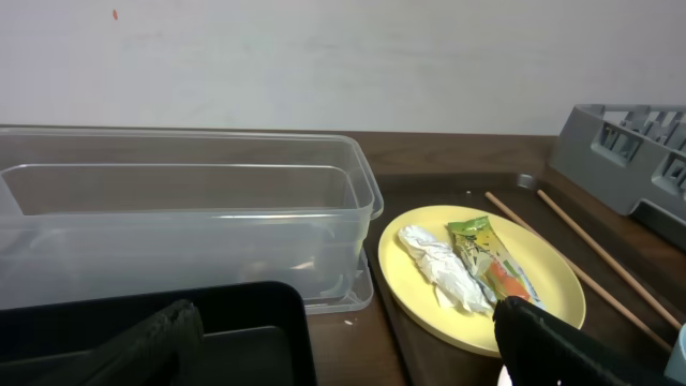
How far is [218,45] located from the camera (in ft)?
1.664

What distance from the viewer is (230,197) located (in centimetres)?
36.0

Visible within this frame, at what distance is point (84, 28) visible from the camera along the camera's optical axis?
46.8 cm

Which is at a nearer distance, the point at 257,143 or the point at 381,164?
the point at 257,143

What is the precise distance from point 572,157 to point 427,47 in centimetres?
28.3

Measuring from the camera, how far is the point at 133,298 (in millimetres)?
231

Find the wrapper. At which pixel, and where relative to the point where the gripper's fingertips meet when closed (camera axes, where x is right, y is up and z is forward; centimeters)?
(488, 257), offset (13.8, -2.8, 23.8)

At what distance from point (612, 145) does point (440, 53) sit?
0.283 m

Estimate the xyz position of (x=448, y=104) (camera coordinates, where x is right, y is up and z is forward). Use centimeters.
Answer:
(18.3, 15.9, 61.8)

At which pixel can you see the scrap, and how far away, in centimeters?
(440, 267), 30.7 centimeters

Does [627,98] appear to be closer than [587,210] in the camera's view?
No

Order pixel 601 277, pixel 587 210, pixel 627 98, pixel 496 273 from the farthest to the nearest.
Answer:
pixel 627 98 > pixel 587 210 > pixel 601 277 > pixel 496 273

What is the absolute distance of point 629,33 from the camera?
0.603 m

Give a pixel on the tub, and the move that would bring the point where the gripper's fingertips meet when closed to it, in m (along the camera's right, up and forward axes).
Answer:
[183,224], offset (-0.101, 0.014, 0.124)

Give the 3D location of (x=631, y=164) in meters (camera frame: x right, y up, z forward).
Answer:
(0.371, 0.038, 0.446)

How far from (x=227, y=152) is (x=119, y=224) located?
0.134 meters

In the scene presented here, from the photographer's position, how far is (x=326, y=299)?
0.960ft

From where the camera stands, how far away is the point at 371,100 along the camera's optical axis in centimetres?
59.0

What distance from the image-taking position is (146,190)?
338mm

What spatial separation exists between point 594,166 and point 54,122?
0.805 m
